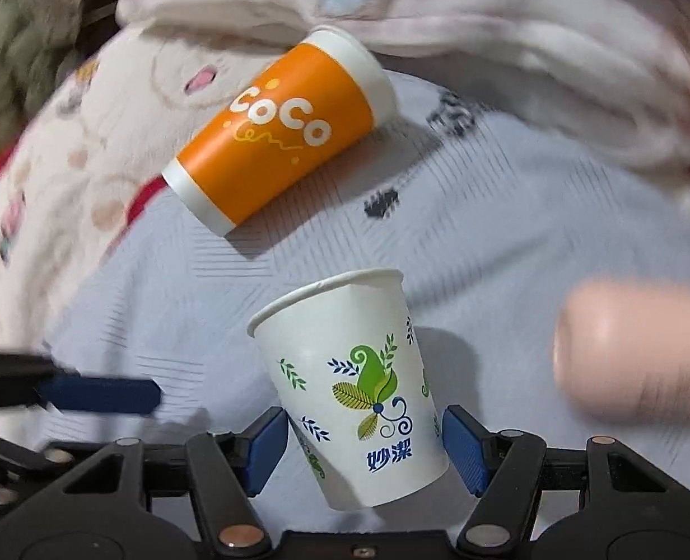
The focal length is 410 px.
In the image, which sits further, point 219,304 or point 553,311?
point 219,304

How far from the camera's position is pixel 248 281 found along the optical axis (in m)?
0.25

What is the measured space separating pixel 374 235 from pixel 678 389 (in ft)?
0.60

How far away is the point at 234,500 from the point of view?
66mm

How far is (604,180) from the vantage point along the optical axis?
0.739ft

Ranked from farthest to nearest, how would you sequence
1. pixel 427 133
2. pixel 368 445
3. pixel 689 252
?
1. pixel 427 133
2. pixel 689 252
3. pixel 368 445

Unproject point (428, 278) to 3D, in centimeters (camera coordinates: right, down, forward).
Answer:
(4.5, -0.1, 22.4)

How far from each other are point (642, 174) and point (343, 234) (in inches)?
8.23

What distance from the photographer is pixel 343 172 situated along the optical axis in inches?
10.77

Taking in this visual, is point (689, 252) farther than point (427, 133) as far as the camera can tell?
No

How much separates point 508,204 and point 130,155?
339mm

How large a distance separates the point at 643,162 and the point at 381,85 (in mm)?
182

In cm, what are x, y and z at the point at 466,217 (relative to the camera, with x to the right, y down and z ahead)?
(7.2, -3.8, 24.0)

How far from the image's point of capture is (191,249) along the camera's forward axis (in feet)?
0.90

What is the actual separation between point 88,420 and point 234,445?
199 millimetres

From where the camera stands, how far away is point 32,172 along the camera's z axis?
1.248 ft

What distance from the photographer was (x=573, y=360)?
0.515 ft

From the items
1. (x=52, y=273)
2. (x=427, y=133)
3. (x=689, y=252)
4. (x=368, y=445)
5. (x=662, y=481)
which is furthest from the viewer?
(x=52, y=273)

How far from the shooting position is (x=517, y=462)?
77 mm

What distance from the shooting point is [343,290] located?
129mm

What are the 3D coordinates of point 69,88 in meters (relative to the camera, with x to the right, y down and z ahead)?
(-0.396, -0.286, 0.458)

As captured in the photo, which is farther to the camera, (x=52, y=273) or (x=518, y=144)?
(x=52, y=273)

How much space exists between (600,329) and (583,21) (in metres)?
0.18
